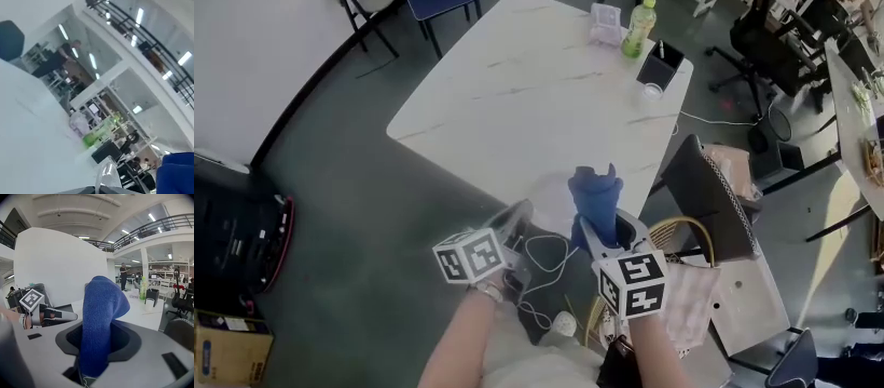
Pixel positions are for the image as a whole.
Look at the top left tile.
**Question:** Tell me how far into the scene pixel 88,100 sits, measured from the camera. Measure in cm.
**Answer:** 353.6 centimetres

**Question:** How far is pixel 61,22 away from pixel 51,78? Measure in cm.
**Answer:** 297.1 centimetres

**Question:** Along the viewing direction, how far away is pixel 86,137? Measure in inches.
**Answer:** 25.5 inches

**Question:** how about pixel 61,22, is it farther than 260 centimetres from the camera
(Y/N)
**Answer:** Y

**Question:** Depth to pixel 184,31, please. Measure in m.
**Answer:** 3.943 metres

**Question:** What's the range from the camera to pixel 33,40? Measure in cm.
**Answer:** 501.8 centimetres

